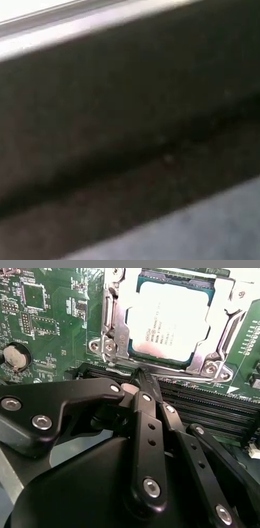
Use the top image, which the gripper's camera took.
Could you estimate how far pixel (9, 16) is from the camera? Answer in a sentence.
The depth is 0.211 m.
So which is further, pixel (252, 195) or pixel (64, 9)? Answer in a sentence.
I'd go with pixel (64, 9).
Report the depth value at pixel (18, 44). Answer in a sentence.
Pixel (18, 44) sits about 0.208 m away.
